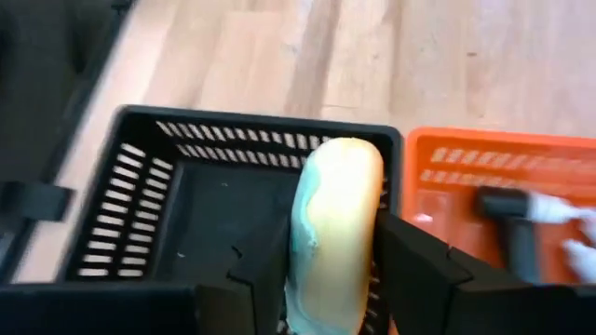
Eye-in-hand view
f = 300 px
| fingertips to the pale glazed donut | 0.021 m |
| distance from fingertips to the black basket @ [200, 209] | 0.117 m |
